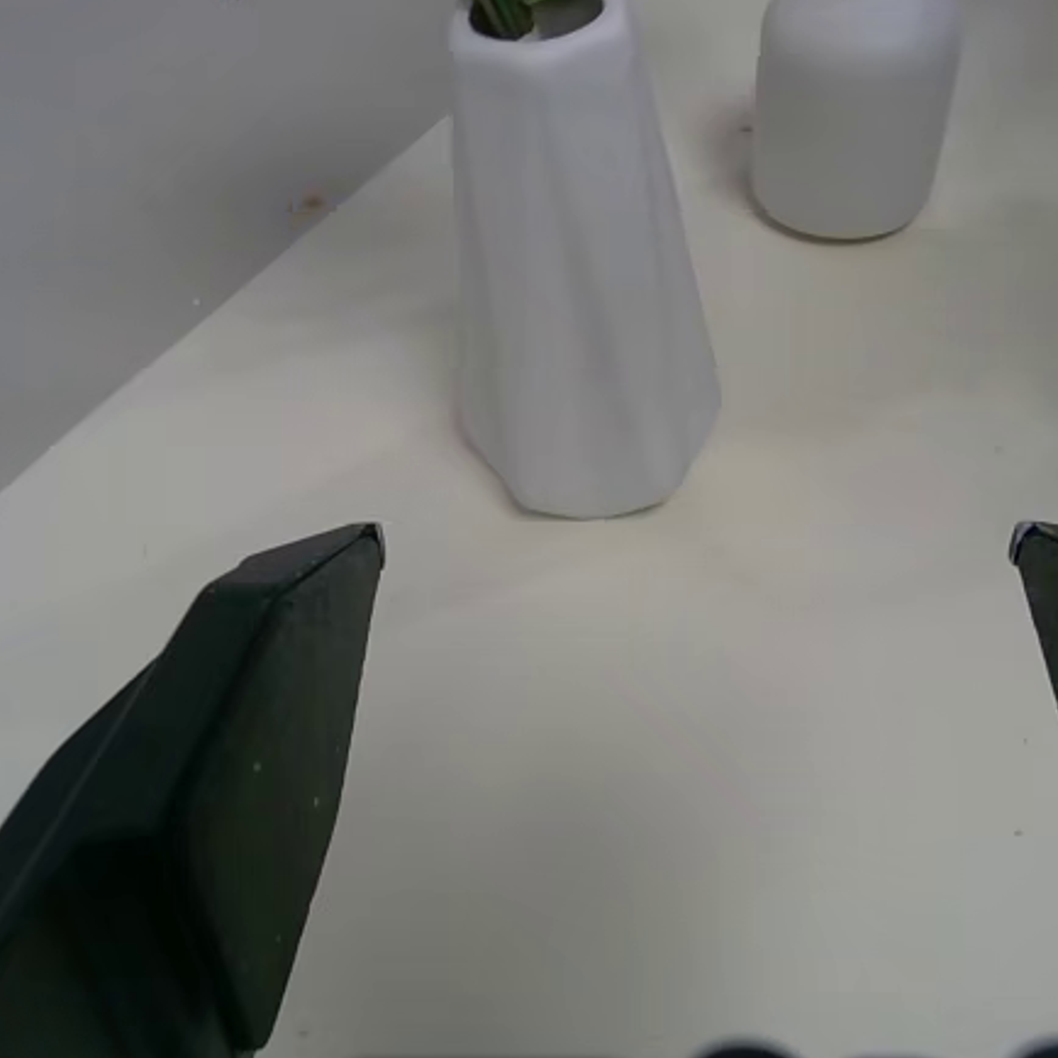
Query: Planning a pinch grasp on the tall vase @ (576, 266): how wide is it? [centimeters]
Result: Just about 5.7 centimeters.
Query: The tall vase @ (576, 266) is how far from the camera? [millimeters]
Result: That's 223 millimeters.
